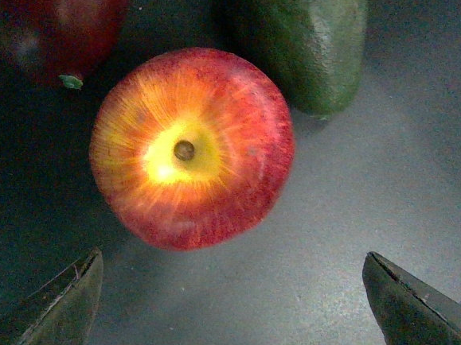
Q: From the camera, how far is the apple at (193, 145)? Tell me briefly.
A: The range from the camera to the apple at (193, 145) is 4.2 inches.
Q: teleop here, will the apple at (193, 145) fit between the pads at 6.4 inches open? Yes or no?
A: yes
